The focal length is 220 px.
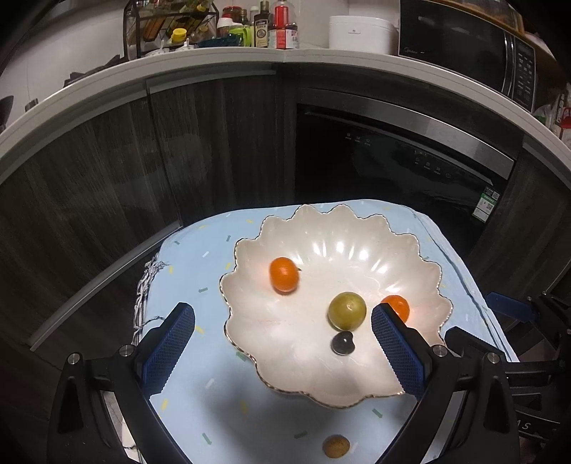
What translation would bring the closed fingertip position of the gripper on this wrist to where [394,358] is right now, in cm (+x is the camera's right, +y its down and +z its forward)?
(5.0, 1.6, -5.2)

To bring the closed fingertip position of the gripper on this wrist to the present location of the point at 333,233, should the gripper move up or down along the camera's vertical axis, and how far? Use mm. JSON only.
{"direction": "up", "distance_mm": 52}

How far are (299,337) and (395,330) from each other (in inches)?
7.47

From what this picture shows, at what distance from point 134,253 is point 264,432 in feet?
1.470

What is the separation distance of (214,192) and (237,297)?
373 mm

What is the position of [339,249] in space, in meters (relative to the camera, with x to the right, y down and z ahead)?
(0.089, 0.008, 0.338)

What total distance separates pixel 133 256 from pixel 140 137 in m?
0.266

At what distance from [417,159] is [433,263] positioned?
29.2 centimetres

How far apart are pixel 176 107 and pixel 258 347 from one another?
0.445 meters

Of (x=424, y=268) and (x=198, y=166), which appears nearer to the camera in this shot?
(x=424, y=268)

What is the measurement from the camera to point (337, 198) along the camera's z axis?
2.133 feet

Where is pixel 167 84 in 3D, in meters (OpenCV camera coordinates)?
(-0.220, -0.307, 0.294)

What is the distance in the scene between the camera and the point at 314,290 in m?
0.304

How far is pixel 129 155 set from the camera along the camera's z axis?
0.319 meters

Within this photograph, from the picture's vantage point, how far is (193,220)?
0.530m

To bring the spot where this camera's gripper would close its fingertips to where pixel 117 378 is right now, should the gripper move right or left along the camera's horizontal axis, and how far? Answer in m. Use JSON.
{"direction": "left", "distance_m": 0.055}

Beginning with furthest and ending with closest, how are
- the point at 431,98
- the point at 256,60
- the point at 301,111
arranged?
the point at 301,111 → the point at 256,60 → the point at 431,98

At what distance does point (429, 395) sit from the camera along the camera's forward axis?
4.4 centimetres

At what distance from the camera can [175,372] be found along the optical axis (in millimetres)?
213

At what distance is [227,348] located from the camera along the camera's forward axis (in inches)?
9.59

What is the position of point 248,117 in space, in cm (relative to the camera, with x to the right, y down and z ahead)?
(-8.6, -32.7, 49.6)

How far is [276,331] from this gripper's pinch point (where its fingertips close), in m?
0.143

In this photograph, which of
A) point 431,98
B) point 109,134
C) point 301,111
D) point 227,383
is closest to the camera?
point 227,383

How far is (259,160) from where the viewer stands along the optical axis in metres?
0.608

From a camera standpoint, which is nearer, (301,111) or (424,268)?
(424,268)

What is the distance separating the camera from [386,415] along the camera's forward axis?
175 millimetres
